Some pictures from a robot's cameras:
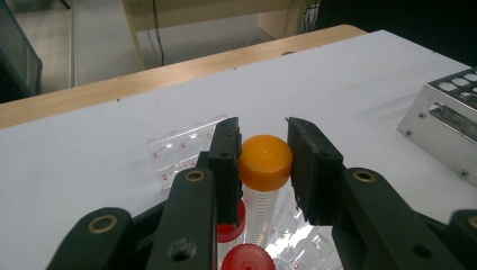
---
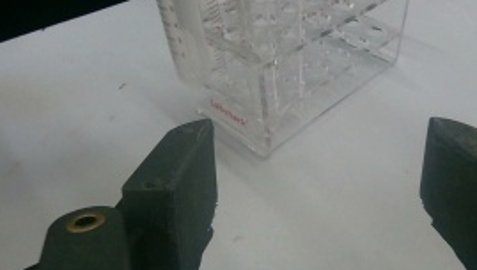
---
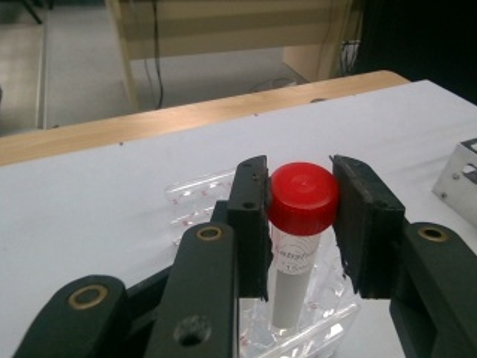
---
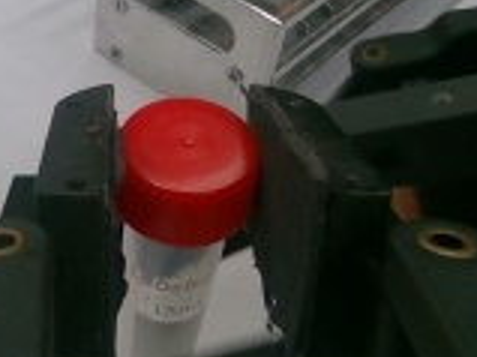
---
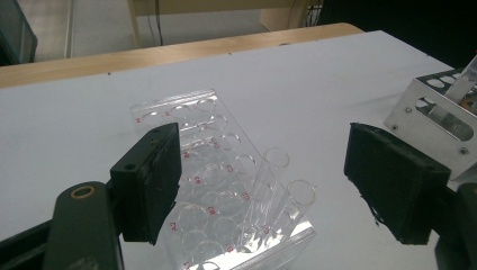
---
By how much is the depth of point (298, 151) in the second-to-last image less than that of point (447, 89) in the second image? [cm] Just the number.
19.3
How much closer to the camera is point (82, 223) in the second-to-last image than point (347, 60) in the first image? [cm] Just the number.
39.0
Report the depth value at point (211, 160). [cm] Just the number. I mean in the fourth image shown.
10.1
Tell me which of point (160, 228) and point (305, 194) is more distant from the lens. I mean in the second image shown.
point (305, 194)
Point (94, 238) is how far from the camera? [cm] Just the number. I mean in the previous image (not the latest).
7.8
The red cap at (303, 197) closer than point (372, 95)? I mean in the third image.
yes
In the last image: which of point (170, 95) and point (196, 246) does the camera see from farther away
point (170, 95)
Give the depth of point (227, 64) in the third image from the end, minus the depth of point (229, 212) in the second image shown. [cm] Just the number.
206.5
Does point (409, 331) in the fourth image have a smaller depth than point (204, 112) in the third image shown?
yes
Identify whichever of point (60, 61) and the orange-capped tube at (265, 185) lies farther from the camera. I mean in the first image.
point (60, 61)
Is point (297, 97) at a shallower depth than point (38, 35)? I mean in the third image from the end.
yes
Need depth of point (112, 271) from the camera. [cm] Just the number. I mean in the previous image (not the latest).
8.6
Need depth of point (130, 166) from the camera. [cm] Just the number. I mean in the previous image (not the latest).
9.9
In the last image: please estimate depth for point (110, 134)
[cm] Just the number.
27.9
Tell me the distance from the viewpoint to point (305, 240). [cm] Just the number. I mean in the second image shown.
20.4
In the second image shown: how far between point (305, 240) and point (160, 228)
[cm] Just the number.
14.5
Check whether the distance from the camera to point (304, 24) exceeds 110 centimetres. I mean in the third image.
yes
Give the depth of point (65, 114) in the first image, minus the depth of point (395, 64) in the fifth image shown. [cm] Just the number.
-11.9
